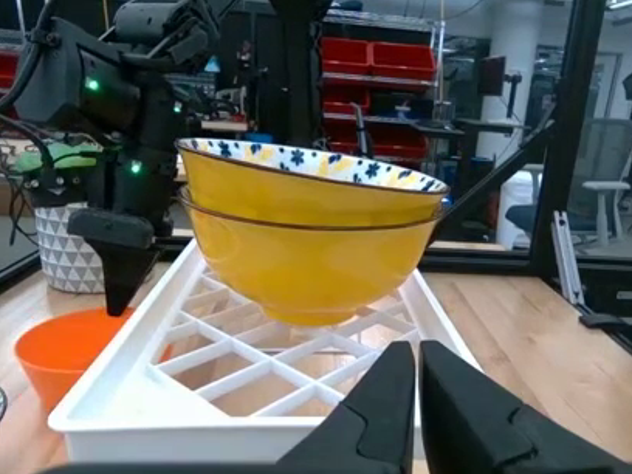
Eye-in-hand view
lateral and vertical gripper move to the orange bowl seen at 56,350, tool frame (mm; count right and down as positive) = (-284, 147)
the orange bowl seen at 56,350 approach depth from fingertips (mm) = 285
